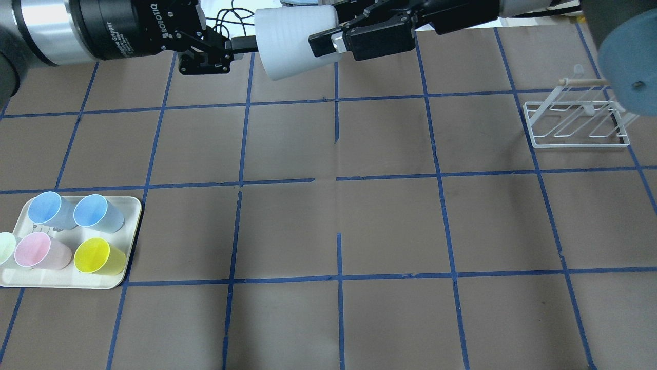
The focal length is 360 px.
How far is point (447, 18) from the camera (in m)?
0.331
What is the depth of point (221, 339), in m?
0.745
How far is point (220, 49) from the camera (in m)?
0.408
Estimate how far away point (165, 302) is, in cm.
78.1
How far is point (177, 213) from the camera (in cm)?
86.8
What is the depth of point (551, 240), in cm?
79.6
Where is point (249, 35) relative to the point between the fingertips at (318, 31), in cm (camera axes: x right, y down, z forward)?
-6.9, 1.8, -3.1
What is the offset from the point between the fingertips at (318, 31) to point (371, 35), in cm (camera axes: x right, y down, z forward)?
5.0, 3.4, -7.2
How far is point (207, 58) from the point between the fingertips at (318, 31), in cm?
14.0
